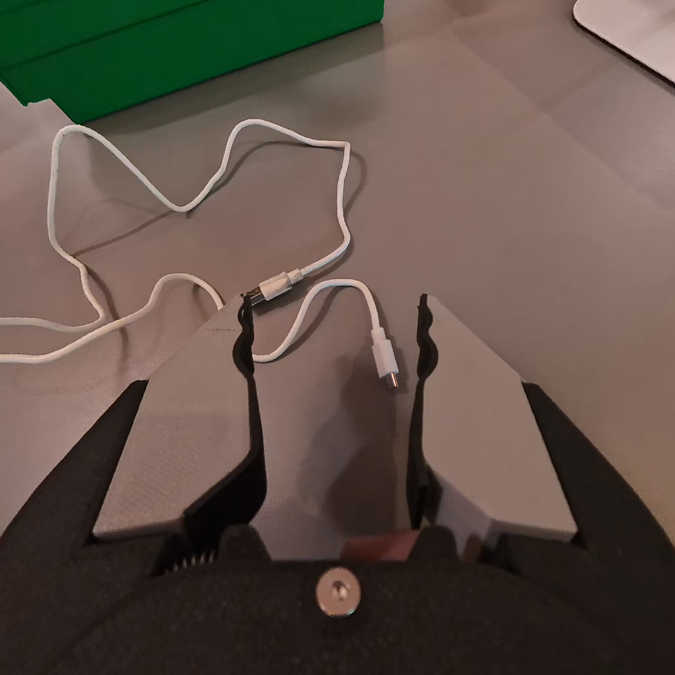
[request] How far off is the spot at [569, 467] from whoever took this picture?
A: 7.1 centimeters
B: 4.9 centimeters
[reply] A: 7.1 centimeters
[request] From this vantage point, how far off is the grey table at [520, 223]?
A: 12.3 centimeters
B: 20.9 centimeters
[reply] B: 20.9 centimeters
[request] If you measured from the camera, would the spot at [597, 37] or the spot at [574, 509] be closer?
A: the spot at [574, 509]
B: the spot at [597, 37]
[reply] A: the spot at [574, 509]
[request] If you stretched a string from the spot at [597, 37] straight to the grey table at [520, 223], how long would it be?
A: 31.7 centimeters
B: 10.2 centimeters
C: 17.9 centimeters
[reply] C: 17.9 centimeters
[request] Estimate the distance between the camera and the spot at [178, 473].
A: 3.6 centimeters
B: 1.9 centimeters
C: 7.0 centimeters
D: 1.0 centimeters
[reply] C: 7.0 centimeters
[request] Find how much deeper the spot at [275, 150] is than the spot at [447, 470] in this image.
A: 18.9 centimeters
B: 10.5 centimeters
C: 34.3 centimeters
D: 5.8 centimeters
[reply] A: 18.9 centimeters
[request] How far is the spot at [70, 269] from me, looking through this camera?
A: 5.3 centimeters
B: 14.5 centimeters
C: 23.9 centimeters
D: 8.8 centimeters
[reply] C: 23.9 centimeters
